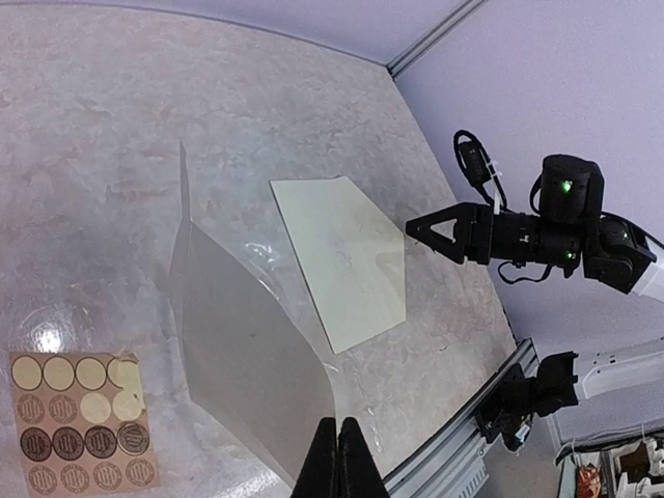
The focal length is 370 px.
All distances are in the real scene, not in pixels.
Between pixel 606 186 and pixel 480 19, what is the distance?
46.5cm

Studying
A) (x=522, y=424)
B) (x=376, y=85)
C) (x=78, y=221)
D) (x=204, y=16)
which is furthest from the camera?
(x=376, y=85)

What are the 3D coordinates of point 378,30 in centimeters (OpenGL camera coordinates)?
(9.9, 48.1, -70.6)

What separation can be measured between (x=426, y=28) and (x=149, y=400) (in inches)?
35.29

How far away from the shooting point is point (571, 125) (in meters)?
0.596

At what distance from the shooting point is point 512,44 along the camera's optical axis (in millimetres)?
648

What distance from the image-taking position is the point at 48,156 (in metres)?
0.275

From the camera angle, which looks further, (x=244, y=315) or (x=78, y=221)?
(x=244, y=315)

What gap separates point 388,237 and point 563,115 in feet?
1.513

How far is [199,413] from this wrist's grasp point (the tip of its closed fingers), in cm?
24.3

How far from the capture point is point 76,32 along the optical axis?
332 mm

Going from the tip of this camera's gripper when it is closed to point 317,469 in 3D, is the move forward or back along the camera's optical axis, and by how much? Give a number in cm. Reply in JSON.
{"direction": "back", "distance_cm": 2.6}

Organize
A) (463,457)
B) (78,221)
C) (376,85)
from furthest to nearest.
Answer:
1. (376,85)
2. (463,457)
3. (78,221)

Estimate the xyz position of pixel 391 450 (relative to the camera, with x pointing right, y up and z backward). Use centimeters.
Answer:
(7.0, -24.1, -39.2)

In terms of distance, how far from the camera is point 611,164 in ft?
1.803

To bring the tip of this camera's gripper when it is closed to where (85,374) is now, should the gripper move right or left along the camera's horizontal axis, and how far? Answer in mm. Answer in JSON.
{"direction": "left", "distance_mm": 198}

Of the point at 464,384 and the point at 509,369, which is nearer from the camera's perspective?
the point at 464,384

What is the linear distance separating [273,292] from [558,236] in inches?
12.71

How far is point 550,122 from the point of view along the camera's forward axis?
0.628 meters

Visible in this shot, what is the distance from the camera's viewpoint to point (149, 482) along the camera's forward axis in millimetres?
231

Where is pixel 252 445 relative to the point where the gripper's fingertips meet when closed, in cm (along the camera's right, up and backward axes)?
(-7.6, -13.0, -20.6)

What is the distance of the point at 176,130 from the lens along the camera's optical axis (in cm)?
38.4

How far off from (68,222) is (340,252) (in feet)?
1.042

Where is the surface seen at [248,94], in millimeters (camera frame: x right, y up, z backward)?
(-120, 219, -480)

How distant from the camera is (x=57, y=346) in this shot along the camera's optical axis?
0.759ft

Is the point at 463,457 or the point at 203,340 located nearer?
the point at 203,340

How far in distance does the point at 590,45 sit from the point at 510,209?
0.400 metres
